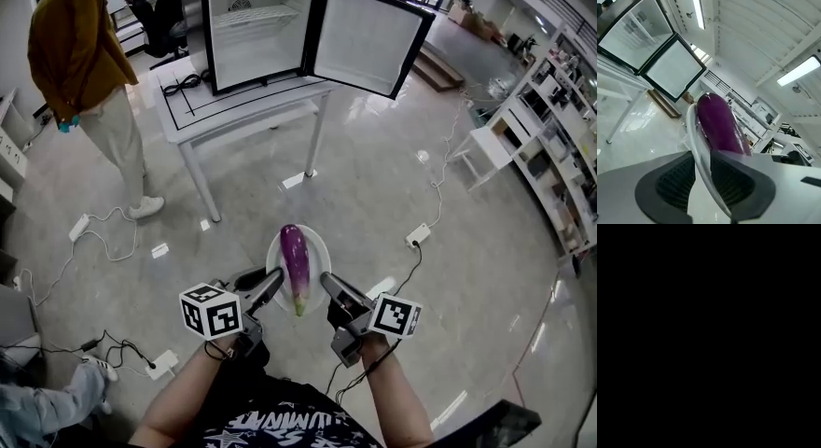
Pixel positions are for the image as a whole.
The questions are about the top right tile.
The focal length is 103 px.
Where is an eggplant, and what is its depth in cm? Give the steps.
Pixel: (719, 125)
Endpoints: (705, 135), (735, 120)
Apparent span = sqrt((735 - 705)**2 + (135 - 120)**2) = 34 px
Physical span ~ 4.1 cm
Depth = focal length * physical span / apparent span = 103 * 4.1 / 34 = 12.4 cm
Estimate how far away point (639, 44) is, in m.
0.798
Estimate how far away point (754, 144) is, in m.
3.292
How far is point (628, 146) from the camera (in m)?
1.056
